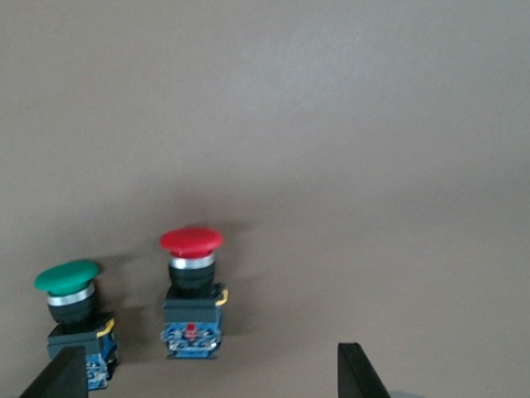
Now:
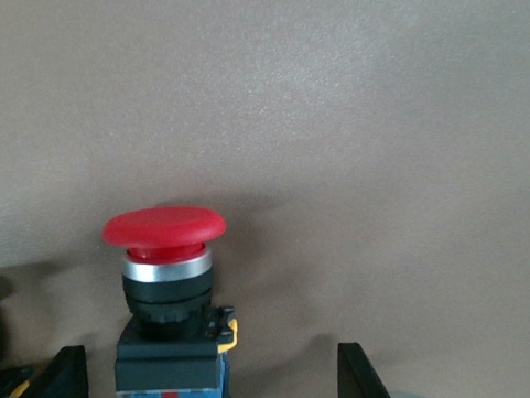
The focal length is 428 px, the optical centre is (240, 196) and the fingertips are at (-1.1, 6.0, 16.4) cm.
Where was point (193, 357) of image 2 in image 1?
[203, 307]
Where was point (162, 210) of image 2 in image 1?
[188, 230]
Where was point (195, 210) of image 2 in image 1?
[207, 231]
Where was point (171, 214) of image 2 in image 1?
[194, 233]
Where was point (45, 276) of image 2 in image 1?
[122, 263]
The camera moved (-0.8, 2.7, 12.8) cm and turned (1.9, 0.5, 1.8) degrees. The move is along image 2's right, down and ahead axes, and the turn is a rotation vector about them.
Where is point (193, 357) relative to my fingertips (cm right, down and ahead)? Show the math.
Match in image 1: (203, 307)
Lens distortion: small, but the shift is too small to rely on once the turn is undone
Estimated depth ≈ 13.4 cm
Right of the camera = (x - centre x) × depth / focal length = (193 - 240) × 13.4 / 428 = -1.5 cm
Down from the camera = (y - centre y) × depth / focal length = (357 - 196) × 13.4 / 428 = 5.0 cm
From the fingertips = (right, down, depth) - fingertips = (-1.5, 5.0, 13.4) - (-1.1, 6.0, 16.4) = (-0.4, -1.0, -3.0) cm
Between the fingers? maybe
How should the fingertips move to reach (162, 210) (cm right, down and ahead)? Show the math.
Match in image 1: (188, 230)
Lens distortion: small
Corrected for the turn = (188, 230) rotated by (-1.9, -0.5, -1.8) degrees = (185, 246)
Shift in y = 246 - 210 = 36 px
Pixels from centre = 246 - 196 = 50 px
Depth = (focal length × move down - pixels from centre × move ahead) / shift = (428 × 2.7 - 50 × 12.8) / 36 = (1155.6 - 640) / 36 = 515.6 / 36 = 14.3 cm
Right of the camera = (x - centre x) × depth / focal length = (162 - 240) × 14.3 / 428 = -2.6 cm
Down from the camera = (y - centre y) × depth / focal length = (210 - 196) × 14.3 / 428 = 0.5 cm
From the fingertips = (right, down, depth) - fingertips = (-2.6, 0.5, 14.3) - (-1.1, 6.0, 16.4) = (-1.5, -5.5, -2.1) cm
Between the fingers? no
